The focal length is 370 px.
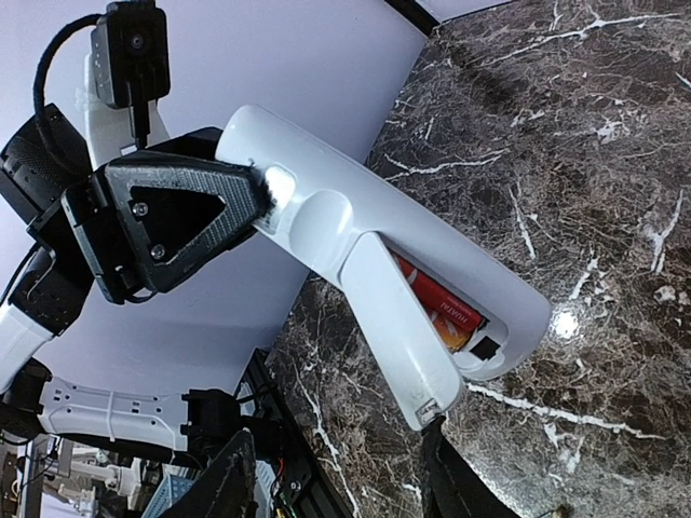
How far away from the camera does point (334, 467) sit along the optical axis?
0.388m

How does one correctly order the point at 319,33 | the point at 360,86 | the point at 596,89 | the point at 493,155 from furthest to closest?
the point at 360,86, the point at 319,33, the point at 493,155, the point at 596,89

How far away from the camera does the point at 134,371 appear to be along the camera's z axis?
0.593 metres

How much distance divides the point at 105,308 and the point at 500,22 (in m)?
0.779

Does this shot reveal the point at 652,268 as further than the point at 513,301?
Yes

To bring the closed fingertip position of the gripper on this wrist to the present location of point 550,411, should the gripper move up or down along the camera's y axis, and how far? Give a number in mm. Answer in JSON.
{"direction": "down", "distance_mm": 62}

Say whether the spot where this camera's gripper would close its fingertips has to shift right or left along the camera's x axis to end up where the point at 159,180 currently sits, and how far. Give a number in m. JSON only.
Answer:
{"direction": "left", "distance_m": 0.071}

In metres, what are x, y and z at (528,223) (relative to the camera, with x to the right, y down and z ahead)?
(0.179, -0.033, 0.309)

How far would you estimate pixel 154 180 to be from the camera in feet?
0.446

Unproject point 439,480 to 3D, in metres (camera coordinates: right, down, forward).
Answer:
(0.024, 0.050, 0.071)

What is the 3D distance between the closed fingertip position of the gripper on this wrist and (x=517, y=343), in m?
0.068

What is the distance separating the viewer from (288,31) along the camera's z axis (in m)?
0.541

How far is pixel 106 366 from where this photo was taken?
1.864 feet

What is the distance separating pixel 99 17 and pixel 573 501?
1.307 feet

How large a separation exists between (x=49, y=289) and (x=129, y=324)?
1.298 feet

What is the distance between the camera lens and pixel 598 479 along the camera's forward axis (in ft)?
0.576

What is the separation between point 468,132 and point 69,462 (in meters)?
1.011

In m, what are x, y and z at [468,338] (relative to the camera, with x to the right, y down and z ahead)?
(0.045, 0.026, 0.117)

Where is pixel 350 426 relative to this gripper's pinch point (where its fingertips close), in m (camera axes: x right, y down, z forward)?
(0.017, 0.141, 0.304)

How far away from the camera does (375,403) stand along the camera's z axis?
0.383 m

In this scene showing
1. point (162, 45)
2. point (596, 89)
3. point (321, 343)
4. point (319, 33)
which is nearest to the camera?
point (162, 45)

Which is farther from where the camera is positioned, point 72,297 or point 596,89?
point 596,89

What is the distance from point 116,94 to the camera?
0.467 feet

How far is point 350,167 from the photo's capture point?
4.83 inches

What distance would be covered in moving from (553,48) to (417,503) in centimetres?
51.4

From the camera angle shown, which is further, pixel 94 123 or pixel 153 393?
pixel 153 393

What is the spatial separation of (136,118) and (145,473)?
1.250m
